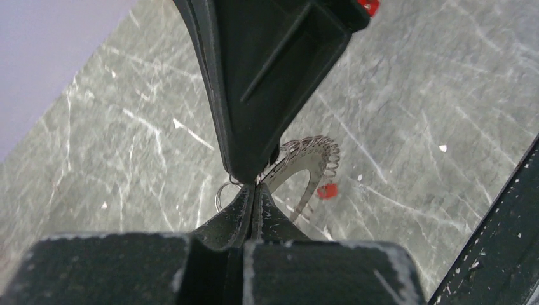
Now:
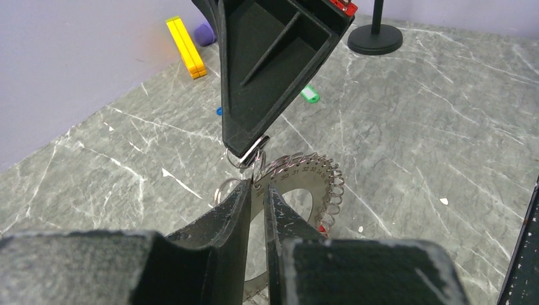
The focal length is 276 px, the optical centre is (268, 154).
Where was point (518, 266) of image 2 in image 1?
[496, 210]
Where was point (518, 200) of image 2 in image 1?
[518, 145]
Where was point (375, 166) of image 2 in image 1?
[379, 111]
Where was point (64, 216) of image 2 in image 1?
[100, 170]
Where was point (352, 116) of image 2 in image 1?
[361, 47]
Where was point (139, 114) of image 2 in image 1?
[137, 54]
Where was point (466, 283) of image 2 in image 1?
[445, 225]
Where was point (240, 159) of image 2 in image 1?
moved
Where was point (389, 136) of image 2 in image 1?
[398, 73]
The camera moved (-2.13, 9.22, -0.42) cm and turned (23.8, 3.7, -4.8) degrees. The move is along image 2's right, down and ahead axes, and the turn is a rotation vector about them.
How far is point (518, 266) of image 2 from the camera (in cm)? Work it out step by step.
Match in image 1: (496, 210)
Lens distortion: small
With the camera's turn undone = (496, 210) rotated by (-23.8, -3.7, 4.8) degrees = (499, 365)
Parallax in y = 365 - 266 = 99 px
Pixels from centre = 365 - 154 = 211 px
Depth = (focal length * move down - pixels from centre * move ahead) / parallax = (276 * 9.22 - 211 * (-0.42)) / 99 = (2544.72 - (-88.62)) / 99 = 2633.34 / 99 = 26.6 cm
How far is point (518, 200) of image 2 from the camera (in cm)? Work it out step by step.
Match in image 1: (518, 145)
Lens distortion: small
With the camera's turn undone = (518, 145) rotated by (-23.8, -3.7, 4.8) degrees = (503, 284)
Parallax in y = 284 - 200 = 84 px
Pixels from centre = 284 - 154 = 130 px
Depth = (focal length * move down - pixels from centre * move ahead) / parallax = (276 * 9.22 - 130 * (-0.42)) / 84 = (2544.72 - (-54.6)) / 84 = 2599.32 / 84 = 30.9 cm
